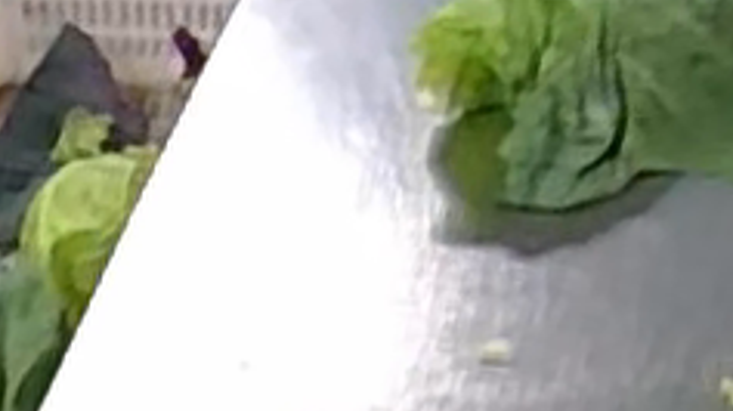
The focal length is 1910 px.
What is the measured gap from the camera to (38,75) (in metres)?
1.688

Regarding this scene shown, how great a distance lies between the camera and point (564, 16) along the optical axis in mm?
601

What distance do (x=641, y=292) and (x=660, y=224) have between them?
0.028 meters

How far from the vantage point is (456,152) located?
62.1 cm

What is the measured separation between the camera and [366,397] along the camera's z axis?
553 millimetres

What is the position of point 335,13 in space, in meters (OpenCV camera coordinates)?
(-0.011, -0.067, 0.670)

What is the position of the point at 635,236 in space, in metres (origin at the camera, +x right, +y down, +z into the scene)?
(0.085, 0.010, 0.600)

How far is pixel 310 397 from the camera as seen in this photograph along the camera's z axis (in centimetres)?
55.4

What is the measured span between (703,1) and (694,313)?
4.15 inches

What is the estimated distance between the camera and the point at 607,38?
23.70 inches

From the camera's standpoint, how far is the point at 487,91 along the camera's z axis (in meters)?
0.616

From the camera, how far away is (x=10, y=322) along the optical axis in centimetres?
71.1

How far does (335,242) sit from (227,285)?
0.037m

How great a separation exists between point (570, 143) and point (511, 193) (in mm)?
25

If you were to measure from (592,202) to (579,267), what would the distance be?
25 mm

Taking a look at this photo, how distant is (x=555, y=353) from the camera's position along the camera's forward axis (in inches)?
22.35

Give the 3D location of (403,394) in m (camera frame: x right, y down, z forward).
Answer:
(0.011, 0.055, 0.555)
